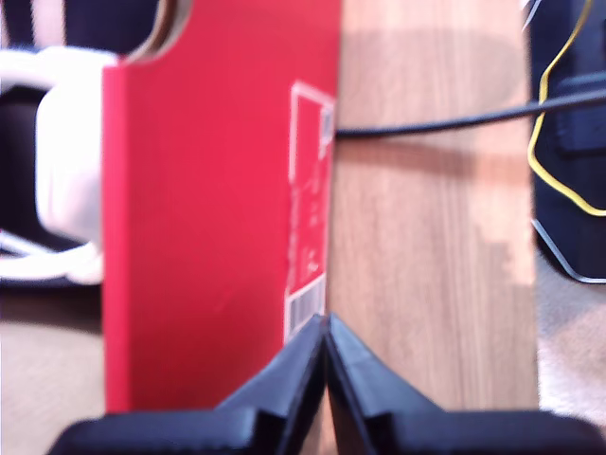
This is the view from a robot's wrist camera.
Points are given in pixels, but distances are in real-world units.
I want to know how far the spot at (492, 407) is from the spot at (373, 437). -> Measured point to point, the spot at (492, 407) and the spot at (373, 437) are 12.8 cm apart.
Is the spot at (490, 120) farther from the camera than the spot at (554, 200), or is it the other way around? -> Of the pair the spot at (490, 120) and the spot at (554, 200), the one farther out is the spot at (554, 200).
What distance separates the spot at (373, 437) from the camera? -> From the lens, the spot at (373, 437) is about 6.9 cm away.
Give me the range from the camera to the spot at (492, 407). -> The distance between the lens and the spot at (492, 407) is 17.4 cm.
